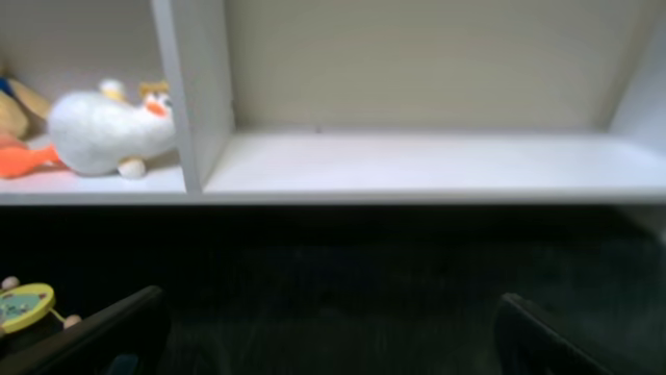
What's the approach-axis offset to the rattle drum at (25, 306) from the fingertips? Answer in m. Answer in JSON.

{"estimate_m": 0.121}

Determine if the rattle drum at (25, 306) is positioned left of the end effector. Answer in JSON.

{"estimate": true}

